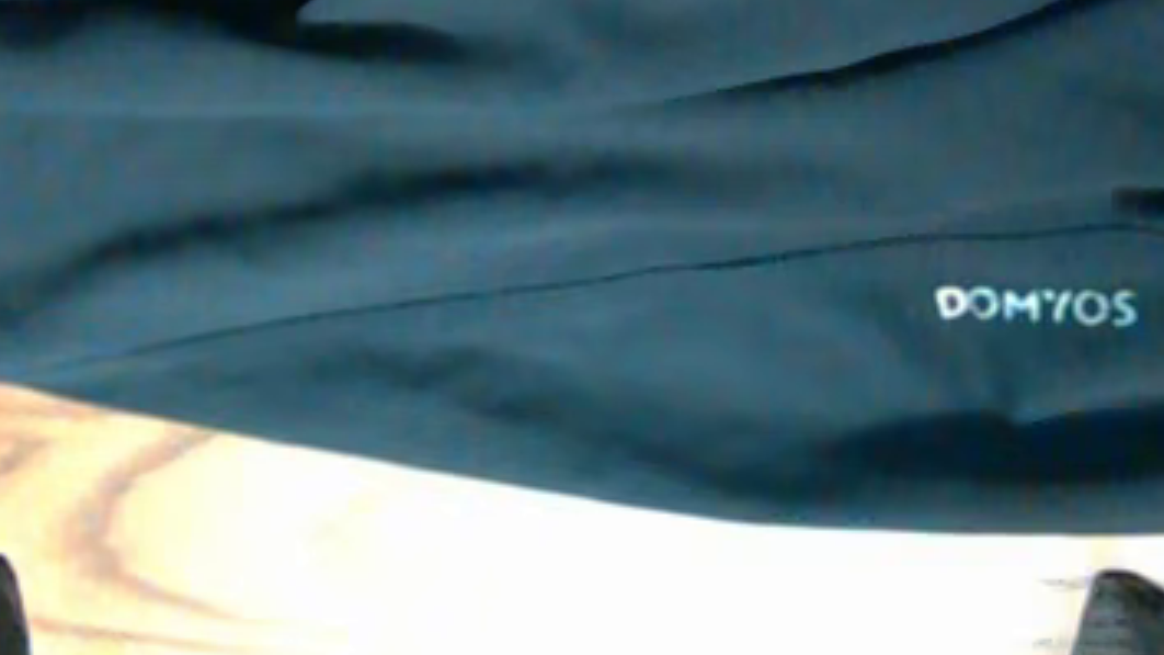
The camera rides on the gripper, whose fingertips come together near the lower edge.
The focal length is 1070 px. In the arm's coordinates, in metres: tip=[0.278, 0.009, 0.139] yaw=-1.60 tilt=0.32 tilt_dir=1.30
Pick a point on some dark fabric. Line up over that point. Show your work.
Dark fabric: pixel (461, 70)
Where the gripper would land: (767, 187)
Error right in the picture ~ -0.072 m
Error up in the picture ~ 0.021 m
Picture right, in the arm's axes = (cos(yaw), sin(yaw)) = (cos(-1.60), sin(-1.60)) = (-0.029, -1.000)
Picture up, in the arm's axes = (-sin(yaw), cos(yaw)) = (1.000, -0.029)
Move = error right * picture right + error up * picture up = -0.072 * (-0.029, -1.000) + 0.021 * (1.000, -0.029) = (0.023, 0.071) m
Goal = tip + move = (0.278, 0.009) + (0.023, 0.071) = (0.301, 0.080) m
Distance to move = sqrt(0.023**2 + 0.071**2) = 0.075 m
Lined up before moving (within 0.02 m)? 0.075 >= 0.02, so no
